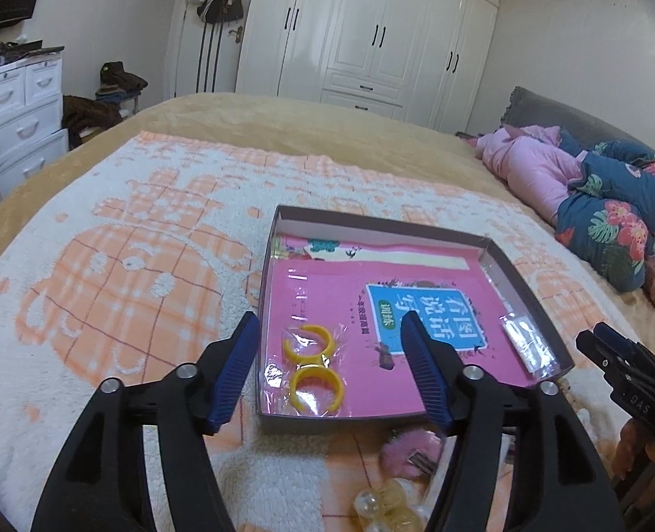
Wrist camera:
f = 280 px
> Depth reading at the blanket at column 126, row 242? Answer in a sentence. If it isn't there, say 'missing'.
From where the picture was taken, the blanket at column 126, row 242 is about 24.1 cm away.
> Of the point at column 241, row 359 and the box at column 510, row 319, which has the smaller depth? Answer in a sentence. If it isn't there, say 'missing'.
Between the point at column 241, row 359 and the box at column 510, row 319, the one that comes first in depth is the point at column 241, row 359.
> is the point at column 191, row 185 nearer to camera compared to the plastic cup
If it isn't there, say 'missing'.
missing
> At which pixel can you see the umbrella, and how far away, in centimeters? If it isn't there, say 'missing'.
missing
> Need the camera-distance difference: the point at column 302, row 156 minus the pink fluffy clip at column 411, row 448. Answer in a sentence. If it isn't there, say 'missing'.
The difference in camera distance, the point at column 302, row 156 minus the pink fluffy clip at column 411, row 448, is 40.7 cm.
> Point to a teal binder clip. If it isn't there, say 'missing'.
missing
